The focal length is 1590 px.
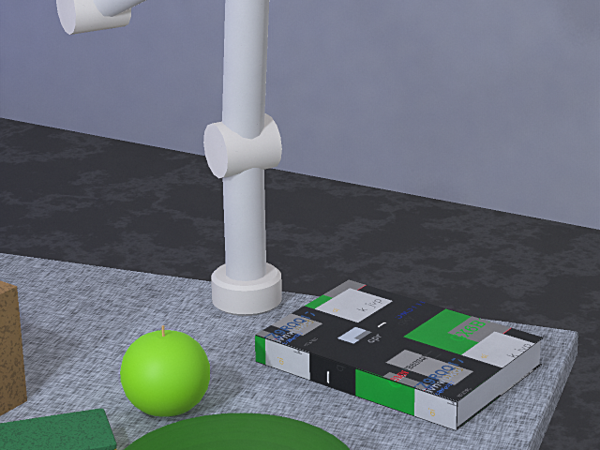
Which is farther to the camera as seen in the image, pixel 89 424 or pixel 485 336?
pixel 485 336

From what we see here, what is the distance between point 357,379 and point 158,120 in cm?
324.5

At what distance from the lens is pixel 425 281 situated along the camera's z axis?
12.488ft

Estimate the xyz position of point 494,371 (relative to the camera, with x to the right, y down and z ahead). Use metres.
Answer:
(0.182, 0.137, 1.487)

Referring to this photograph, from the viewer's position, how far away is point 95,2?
5.350 ft

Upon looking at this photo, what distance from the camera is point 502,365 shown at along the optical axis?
1.499m

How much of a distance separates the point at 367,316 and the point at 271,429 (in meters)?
0.225

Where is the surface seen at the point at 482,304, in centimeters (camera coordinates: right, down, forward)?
(42.3, 18.4, 368.7)

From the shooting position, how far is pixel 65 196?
14.285 ft

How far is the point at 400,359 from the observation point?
1.513 meters

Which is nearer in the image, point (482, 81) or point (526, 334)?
point (526, 334)

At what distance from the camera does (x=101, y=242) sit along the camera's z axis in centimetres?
405.5

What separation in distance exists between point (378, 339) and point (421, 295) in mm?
2193

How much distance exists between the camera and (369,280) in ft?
12.519

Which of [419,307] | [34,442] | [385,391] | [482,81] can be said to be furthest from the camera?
[482,81]

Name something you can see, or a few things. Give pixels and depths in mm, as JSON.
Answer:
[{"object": "book", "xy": [400, 352], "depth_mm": 1525}]

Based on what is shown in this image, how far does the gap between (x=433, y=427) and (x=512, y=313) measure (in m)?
2.215

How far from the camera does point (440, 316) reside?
159.8 centimetres
